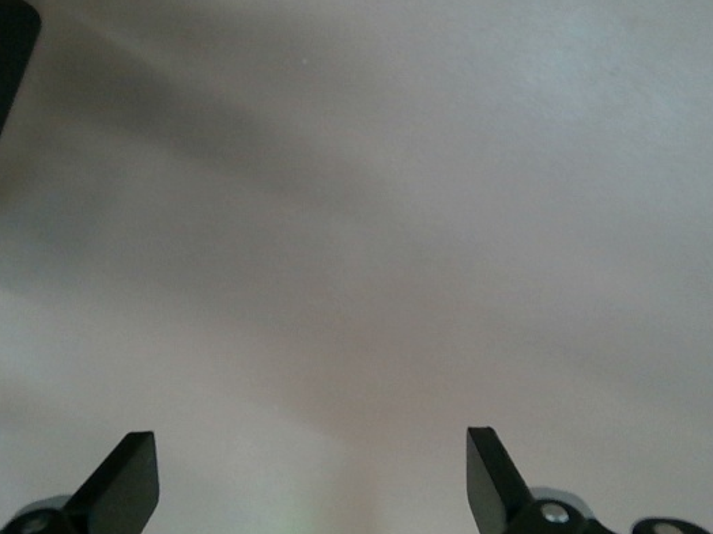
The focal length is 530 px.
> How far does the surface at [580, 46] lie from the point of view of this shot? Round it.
14 in
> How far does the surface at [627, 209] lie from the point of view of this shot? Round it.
16 in
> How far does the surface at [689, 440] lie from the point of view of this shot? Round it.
20 in
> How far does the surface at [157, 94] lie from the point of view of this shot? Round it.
16 in
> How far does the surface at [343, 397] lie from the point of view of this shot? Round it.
20 in
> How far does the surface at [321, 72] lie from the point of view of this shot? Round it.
15 in
